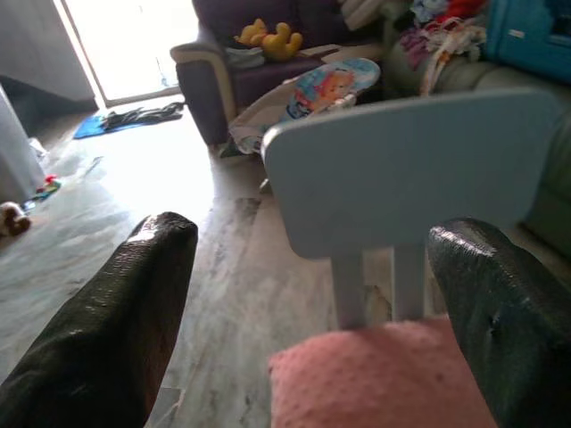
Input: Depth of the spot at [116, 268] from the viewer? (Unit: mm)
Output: Approximately 70 millimetres.
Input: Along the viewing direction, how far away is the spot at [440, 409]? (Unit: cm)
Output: Somewhere near 40.6 centimetres.
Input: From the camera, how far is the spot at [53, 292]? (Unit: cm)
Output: 112.8 centimetres.
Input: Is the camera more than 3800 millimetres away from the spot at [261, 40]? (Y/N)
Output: N
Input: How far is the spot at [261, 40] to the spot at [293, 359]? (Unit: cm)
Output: Just about 158.4 centimetres.
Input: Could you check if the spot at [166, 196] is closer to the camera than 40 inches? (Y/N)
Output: N
